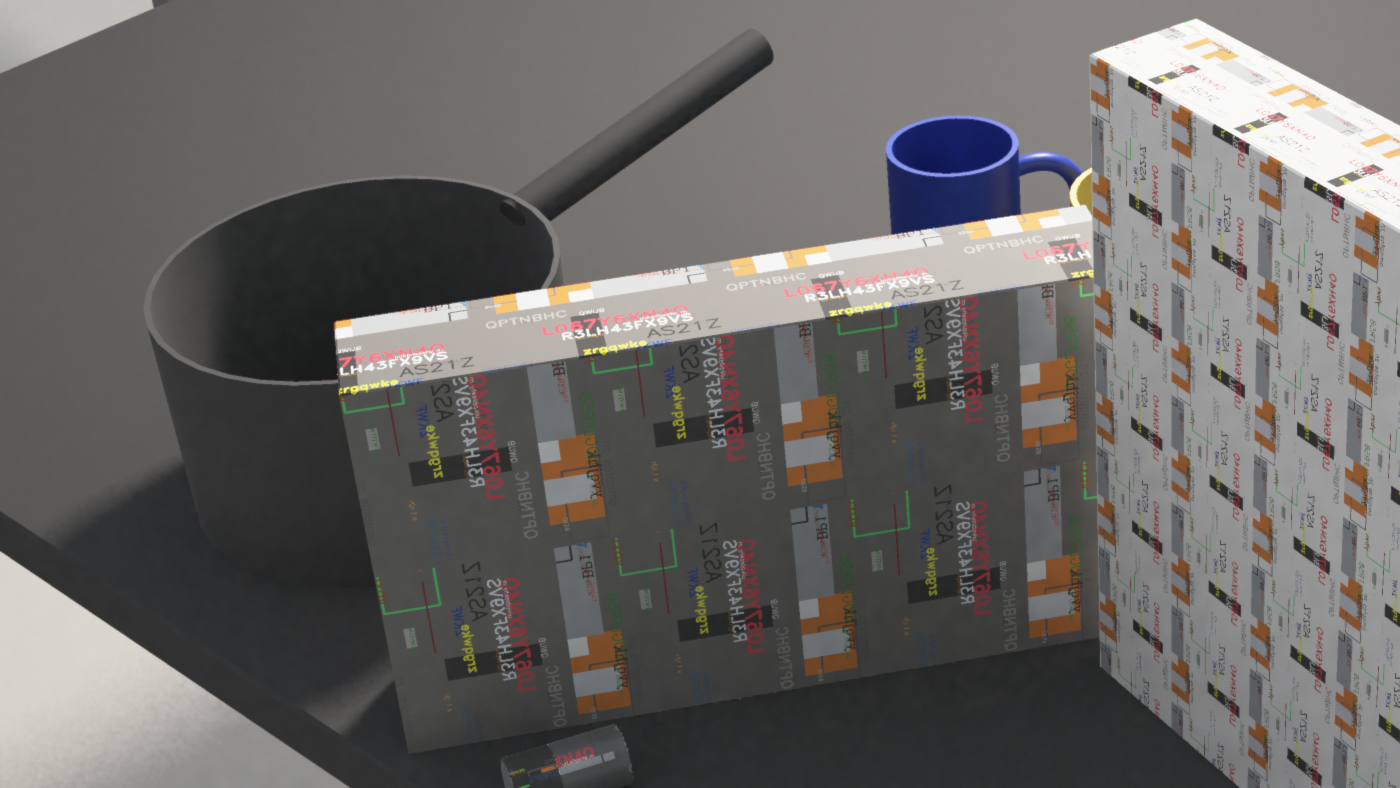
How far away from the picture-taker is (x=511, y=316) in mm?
1095

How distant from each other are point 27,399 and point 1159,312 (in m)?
0.680

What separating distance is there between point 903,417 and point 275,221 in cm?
40.8

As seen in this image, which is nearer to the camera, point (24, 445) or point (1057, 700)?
point (1057, 700)

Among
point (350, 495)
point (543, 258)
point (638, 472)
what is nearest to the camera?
point (638, 472)

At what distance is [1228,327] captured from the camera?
3.218 ft

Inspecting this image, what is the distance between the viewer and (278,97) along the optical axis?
173.2cm

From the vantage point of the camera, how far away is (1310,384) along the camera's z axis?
0.946m

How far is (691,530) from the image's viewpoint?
3.655ft

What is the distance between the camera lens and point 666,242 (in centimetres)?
151.9

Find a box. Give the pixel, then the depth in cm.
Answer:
[730,476], 110.3 cm

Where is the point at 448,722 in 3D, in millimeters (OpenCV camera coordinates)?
(-108, 141, 1147)

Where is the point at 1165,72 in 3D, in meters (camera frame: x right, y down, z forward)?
(0.171, -0.118, 0.985)

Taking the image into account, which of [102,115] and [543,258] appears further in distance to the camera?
[102,115]

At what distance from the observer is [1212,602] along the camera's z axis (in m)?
1.056

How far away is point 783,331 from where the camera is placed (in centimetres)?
107.1

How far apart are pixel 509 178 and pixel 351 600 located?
0.420 meters

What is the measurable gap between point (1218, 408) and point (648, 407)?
8.97 inches
